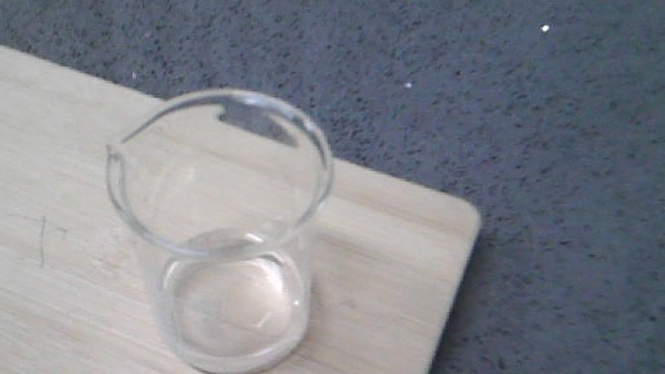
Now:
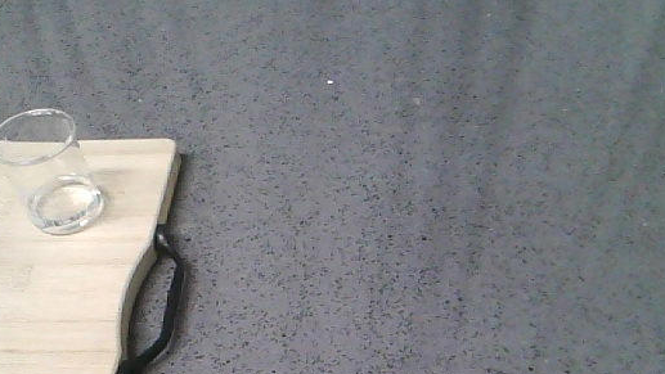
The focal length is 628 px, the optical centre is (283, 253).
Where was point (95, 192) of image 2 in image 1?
[299, 290]
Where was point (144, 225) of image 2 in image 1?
out of view
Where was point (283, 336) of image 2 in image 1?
out of view
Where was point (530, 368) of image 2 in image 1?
out of view
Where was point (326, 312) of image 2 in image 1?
out of view
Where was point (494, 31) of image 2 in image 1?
out of view
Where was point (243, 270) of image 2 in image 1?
out of view
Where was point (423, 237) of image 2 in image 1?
out of view
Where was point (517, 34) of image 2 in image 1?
out of view
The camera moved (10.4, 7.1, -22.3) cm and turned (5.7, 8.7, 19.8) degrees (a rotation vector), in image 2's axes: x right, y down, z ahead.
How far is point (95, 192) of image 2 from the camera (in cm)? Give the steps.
In image 1: (299, 290)
Lens distortion: small
Corrected for the turn = (299, 290) rotated by (-5.7, -8.7, -19.8) degrees = (227, 361)
Parallax in y = 361 - 192 = 169 px
Pixels from centre = 361 - 253 = 108 px
Depth = (focal length × move down - pixels from centre × move ahead) / parallax = (628 × 7.1 - 108 × (-22.3)) / 169 = (4458.8 - (-2408.4)) / 169 = 6867.2 / 169 = 40.6 cm
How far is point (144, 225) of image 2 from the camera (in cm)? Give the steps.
In image 1: out of view, so can't triangulate
Depth ≈ 38.8 cm
